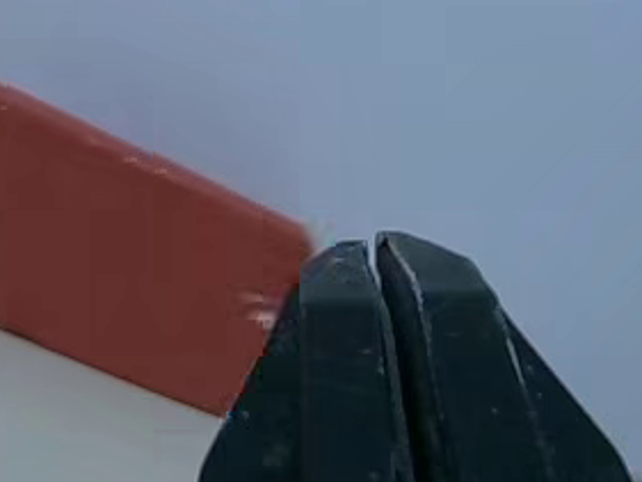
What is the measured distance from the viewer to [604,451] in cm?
6.8

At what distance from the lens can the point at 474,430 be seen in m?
0.066

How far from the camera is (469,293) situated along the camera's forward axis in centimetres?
7.9

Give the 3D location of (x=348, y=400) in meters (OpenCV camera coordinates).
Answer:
(0.002, 0.012, 0.068)

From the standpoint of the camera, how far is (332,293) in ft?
0.256

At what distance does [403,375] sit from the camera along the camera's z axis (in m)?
0.072

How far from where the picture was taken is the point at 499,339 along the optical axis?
0.244ft

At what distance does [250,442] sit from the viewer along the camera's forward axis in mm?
68

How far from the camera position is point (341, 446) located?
0.065 metres

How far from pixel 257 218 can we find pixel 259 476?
0.437m

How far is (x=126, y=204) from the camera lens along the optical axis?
0.476 metres

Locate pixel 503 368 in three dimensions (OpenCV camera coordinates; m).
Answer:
(0.014, 0.010, 0.071)

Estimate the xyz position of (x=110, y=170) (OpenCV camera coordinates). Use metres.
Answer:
(-0.110, -0.037, 0.469)

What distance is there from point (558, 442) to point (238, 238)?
43.6 cm
